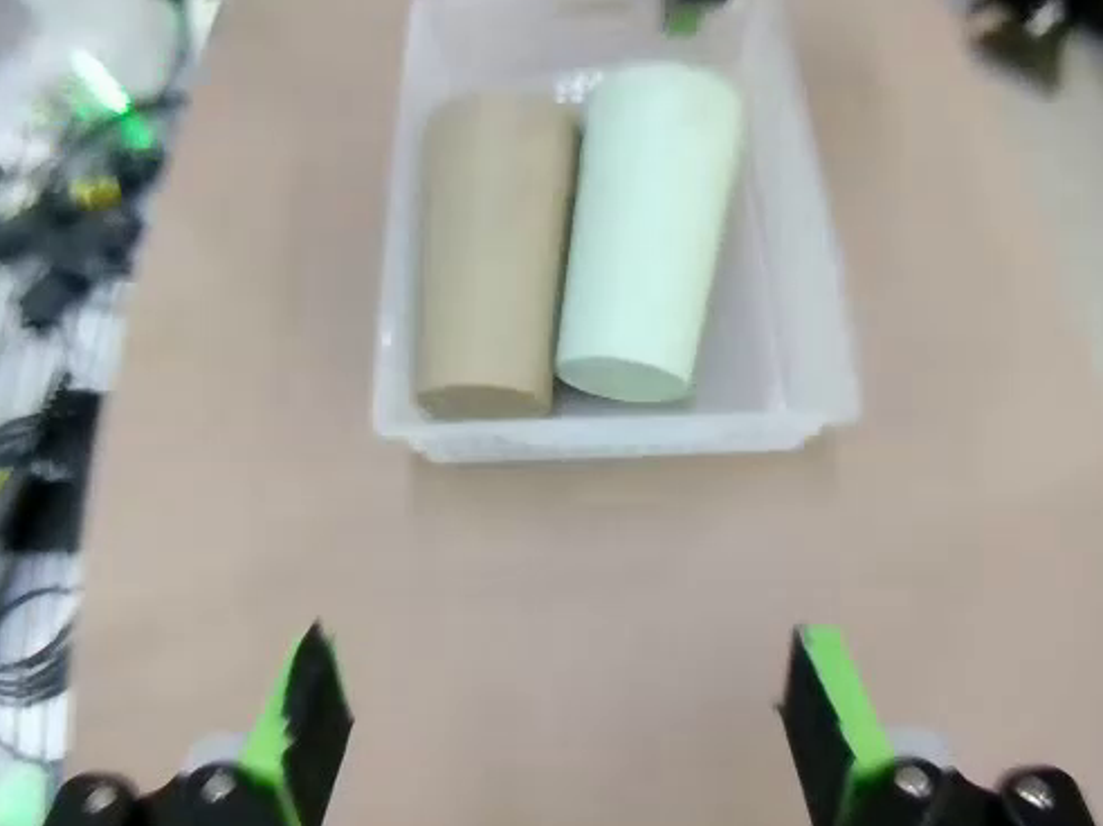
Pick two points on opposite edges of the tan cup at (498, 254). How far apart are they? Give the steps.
Real size ≈ 6.7 cm
Edges: (422, 252), (563, 257)
Size in the image = √((563 − 422)² + (257 − 252)²) = 141 px
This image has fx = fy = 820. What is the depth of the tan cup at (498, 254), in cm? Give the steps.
Distance = focal length × real size / size in the image = 820 × 6.7 / 141 = 39.0 cm
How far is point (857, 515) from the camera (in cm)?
38.8
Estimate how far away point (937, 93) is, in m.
0.495
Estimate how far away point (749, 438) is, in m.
0.384
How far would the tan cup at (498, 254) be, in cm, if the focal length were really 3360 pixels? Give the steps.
Distance = focal length × real size / size in the image = 3360 × 6.7 / 141 = 159.7 cm
